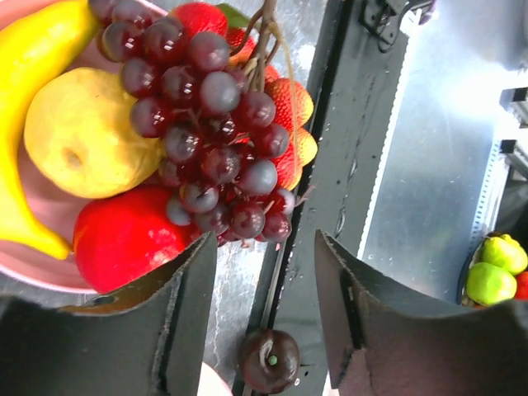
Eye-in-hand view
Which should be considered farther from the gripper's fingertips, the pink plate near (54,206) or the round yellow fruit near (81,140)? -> the pink plate
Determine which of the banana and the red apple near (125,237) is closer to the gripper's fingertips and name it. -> the red apple
